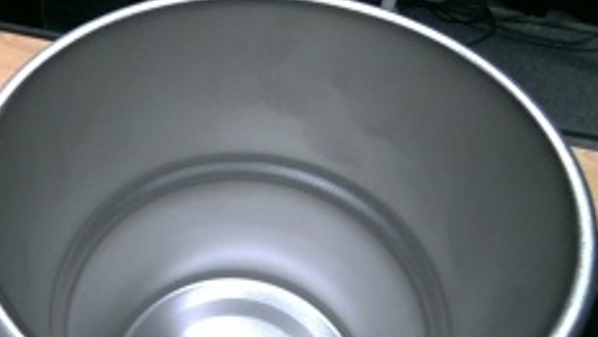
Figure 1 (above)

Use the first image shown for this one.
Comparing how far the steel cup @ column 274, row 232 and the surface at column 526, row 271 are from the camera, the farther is the steel cup @ column 274, row 232.
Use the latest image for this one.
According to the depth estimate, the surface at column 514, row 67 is 1693 millimeters from the camera.
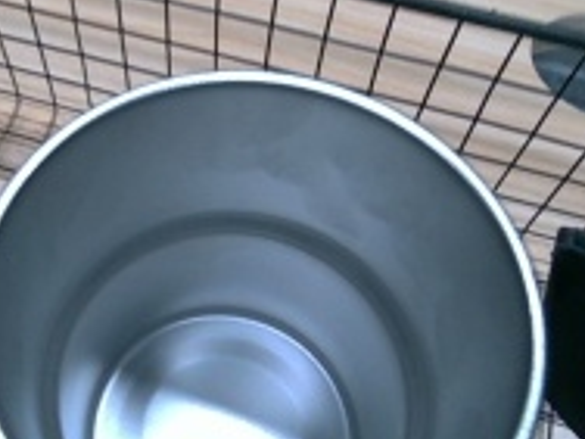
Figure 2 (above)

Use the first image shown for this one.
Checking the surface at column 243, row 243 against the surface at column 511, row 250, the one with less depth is the surface at column 511, row 250.
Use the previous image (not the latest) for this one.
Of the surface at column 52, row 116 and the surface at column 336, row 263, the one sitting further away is the surface at column 336, row 263.
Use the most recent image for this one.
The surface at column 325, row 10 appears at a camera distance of 251 millimeters.
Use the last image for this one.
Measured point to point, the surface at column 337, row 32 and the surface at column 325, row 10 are 12 millimeters apart.
